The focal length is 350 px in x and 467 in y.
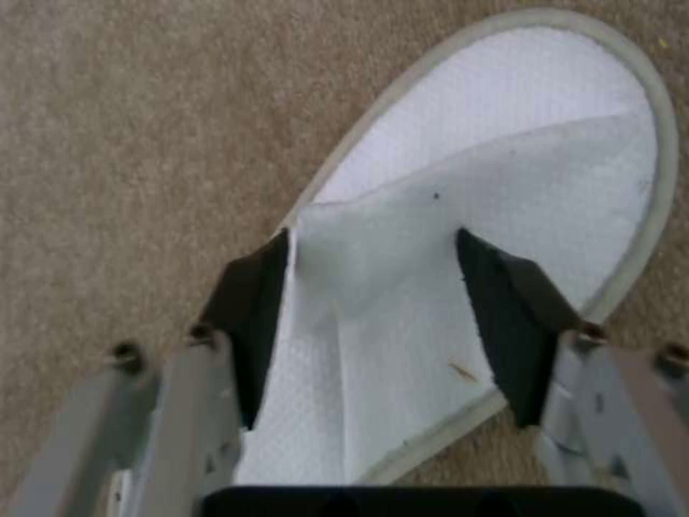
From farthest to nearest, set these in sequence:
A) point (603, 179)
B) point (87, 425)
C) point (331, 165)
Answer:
point (331, 165)
point (603, 179)
point (87, 425)

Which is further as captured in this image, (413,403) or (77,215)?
(77,215)

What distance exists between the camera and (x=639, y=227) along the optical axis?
0.135 metres

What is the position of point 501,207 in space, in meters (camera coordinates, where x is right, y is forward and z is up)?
(0.064, 0.143, 0.013)

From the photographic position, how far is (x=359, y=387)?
15.5 cm

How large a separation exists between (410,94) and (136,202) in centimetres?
16.4

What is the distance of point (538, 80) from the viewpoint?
0.154 m

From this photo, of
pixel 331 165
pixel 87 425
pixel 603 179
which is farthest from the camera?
pixel 331 165

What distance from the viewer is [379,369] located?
15.3 cm

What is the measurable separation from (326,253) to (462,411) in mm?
76

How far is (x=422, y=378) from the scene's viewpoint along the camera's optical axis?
0.148 m

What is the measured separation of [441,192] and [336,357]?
7.0cm

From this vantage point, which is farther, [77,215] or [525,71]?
[77,215]

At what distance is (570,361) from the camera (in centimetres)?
7.7

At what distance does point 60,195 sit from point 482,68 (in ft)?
0.823

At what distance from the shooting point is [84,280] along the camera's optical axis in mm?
209

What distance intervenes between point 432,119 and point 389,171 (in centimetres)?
2.7

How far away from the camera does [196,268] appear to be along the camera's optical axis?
0.194 meters

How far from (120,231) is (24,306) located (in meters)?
0.073

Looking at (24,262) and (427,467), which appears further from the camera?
(24,262)

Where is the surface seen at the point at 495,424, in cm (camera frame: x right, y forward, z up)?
(6.4, 14.7, -5.5)

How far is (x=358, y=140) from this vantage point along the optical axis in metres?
0.177

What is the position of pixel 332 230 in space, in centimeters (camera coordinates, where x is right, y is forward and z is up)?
(-0.5, 14.6, 0.7)
